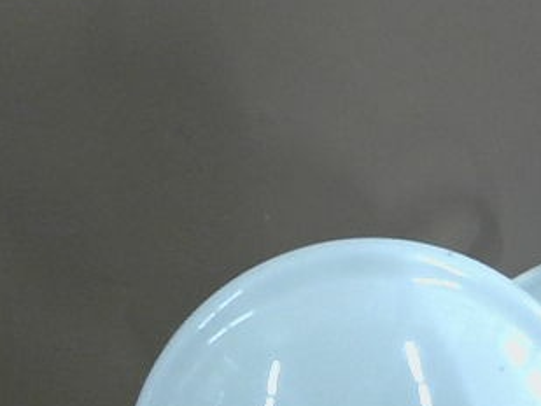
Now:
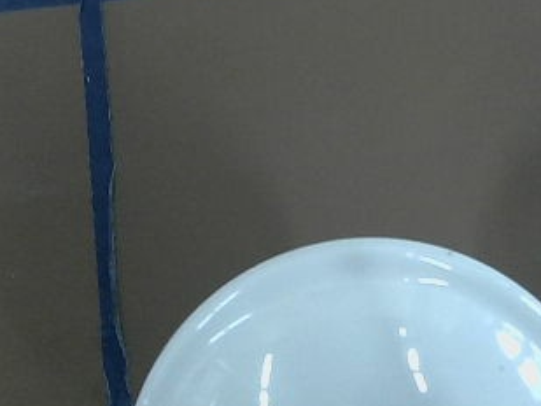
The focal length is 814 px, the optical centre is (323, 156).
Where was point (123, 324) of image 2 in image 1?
out of view
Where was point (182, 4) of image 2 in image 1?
out of view
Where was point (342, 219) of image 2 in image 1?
[5, 216]
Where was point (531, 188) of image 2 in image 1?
[180, 198]
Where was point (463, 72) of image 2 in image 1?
[128, 87]
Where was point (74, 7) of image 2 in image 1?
out of view
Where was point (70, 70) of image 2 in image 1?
out of view
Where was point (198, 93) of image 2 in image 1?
out of view
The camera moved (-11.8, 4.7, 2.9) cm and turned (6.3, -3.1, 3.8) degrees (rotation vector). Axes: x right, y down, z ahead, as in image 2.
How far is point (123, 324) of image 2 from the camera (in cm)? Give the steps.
In image 1: out of view, so can't triangulate
Depth by eye ≈ 31.0 cm
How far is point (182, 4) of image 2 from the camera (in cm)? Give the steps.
In image 1: out of view, so can't triangulate
Depth by eye ≈ 32.4 cm
